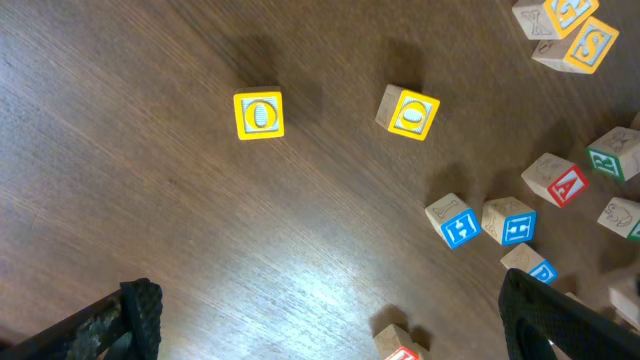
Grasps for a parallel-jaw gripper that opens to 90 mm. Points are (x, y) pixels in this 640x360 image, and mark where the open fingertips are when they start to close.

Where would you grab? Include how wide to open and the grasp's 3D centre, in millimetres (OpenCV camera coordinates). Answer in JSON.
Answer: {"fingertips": [[421, 231], [472, 200]], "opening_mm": 54, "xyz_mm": [114, 32, 294]}

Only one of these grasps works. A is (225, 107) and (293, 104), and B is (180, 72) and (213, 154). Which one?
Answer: A

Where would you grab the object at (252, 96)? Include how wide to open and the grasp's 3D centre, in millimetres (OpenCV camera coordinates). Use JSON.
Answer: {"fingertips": [[222, 110], [297, 107]], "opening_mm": 52, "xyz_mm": [-43, -51, 231]}

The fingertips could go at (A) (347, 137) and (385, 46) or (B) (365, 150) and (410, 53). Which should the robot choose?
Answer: B

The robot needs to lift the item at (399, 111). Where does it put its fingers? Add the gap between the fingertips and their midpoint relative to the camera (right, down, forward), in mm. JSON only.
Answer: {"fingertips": [[384, 153], [421, 61]], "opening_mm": 73, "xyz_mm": [62, -54, 247]}

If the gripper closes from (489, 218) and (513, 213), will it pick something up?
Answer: No

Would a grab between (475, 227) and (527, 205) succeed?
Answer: Yes

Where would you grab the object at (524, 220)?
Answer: [[493, 248], [508, 179]]

